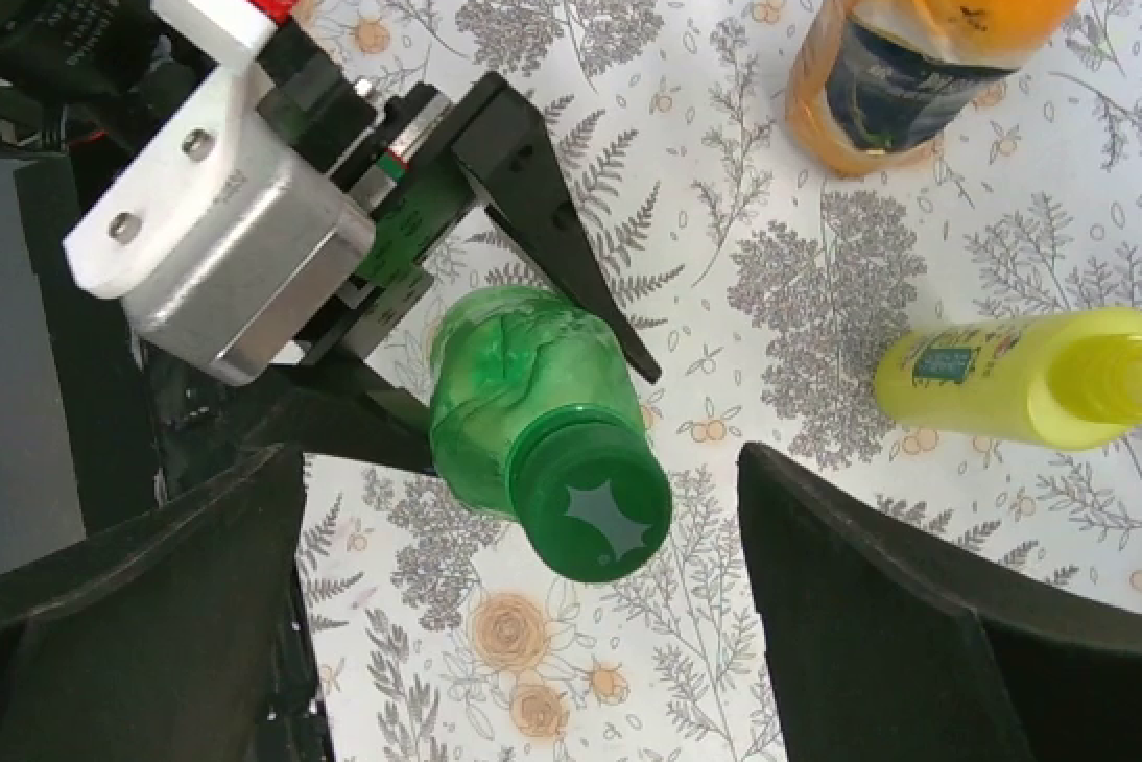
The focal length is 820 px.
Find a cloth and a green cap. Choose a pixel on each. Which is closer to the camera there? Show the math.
Cloth: at (518, 708), depth ≈ 41.5 cm
Green cap: at (589, 489), depth ≈ 15.6 cm
Depths: 15.6 < 41.5
Answer: green cap
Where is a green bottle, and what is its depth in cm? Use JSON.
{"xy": [537, 437], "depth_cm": 17.1}
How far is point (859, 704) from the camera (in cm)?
9.4
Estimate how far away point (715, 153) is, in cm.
40.1
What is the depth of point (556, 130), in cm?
41.7
